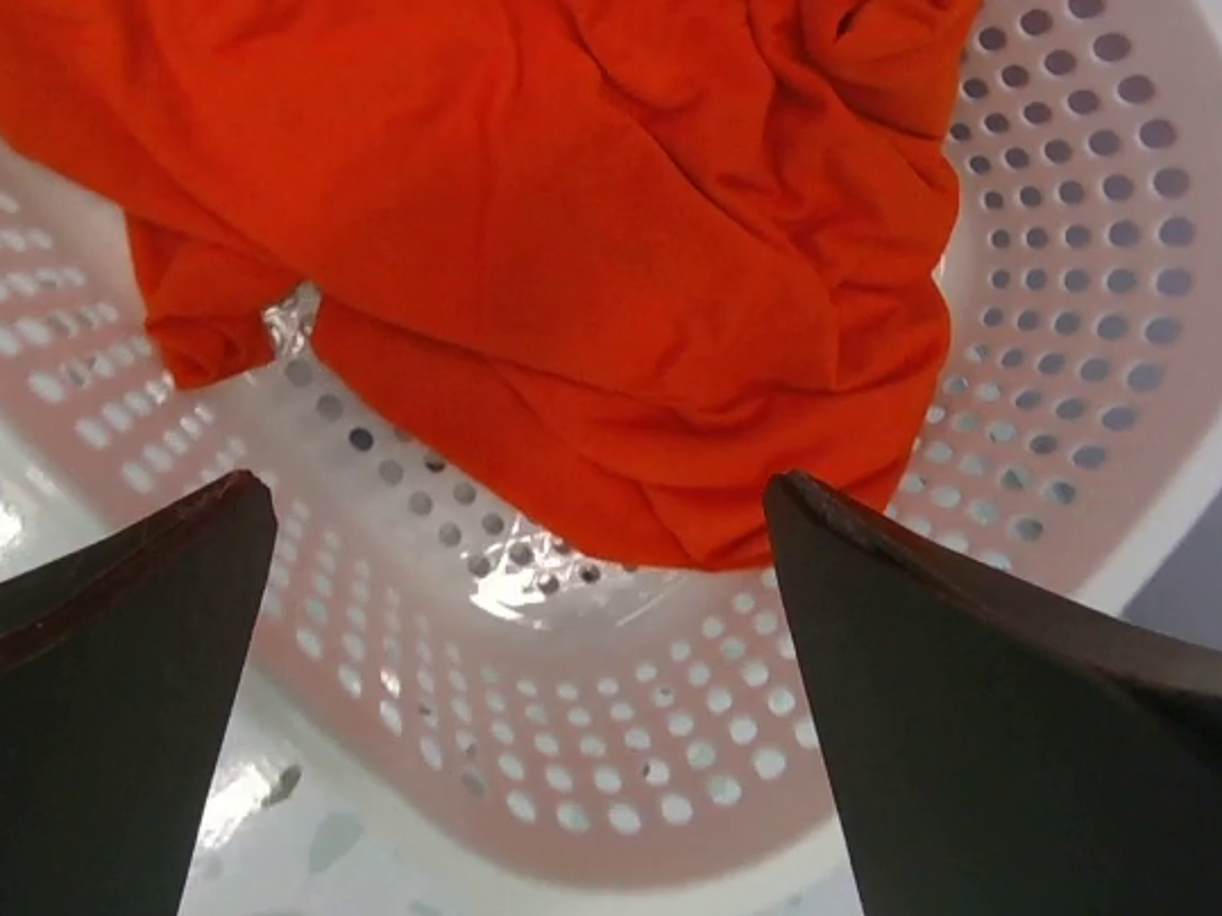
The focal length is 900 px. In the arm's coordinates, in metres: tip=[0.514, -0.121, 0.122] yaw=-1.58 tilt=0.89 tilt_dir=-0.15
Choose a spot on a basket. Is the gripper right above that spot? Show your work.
Basket: pixel (574, 728)
Going straight down, the gripper lands at: (462, 454)
Error right in the picture ≈ 0.026 m
Error up in the picture ≈ -0.067 m
Picture right, in the arm's axes = (cos(yaw), sin(yaw)) = (cos(-1.58), sin(-1.58)) = (-0.009, -1.000)
Picture up, in the arm's axes = (-sin(yaw), cos(yaw)) = (1.000, -0.009)
Move = error right × picture right + error up × picture up = 0.026 × (-0.009, -1.000) + (-0.067) × (1.000, -0.009) = (-0.067, -0.025) m
New position = tip + move = (0.514, -0.121) + (-0.067, -0.025) = (0.447, -0.146) m
Length of the move = √((-0.067)² + (-0.025)²) = 0.072 m
Lined up (within 0.02 m)? 0.072 ≥ 0.02, so no
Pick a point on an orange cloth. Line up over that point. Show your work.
Orange cloth: pixel (583, 100)
Going straight down, the gripper lands at: (462, 454)
Error right in the picture ≈ 0.026 m
Error up in the picture ≈ 0.084 m
Picture right, in the arm's axes = (cos(yaw), sin(yaw)) = (cos(-1.58), sin(-1.58)) = (-0.009, -1.000)
Picture up, in the arm's axes = (-sin(yaw), cos(yaw)) = (1.000, -0.009)
Move = error right × picture right + error up × picture up = 0.026 × (-0.009, -1.000) + 0.084 × (1.000, -0.009) = (0.084, -0.027) m
New position = tip + move = (0.514, -0.121) + (0.084, -0.027) = (0.598, -0.148) m
Length of the move = √(0.084² + (-0.027)²) = 0.088 m
Lined up before moving (within 0.02 m)? 0.088 ≥ 0.02, so no
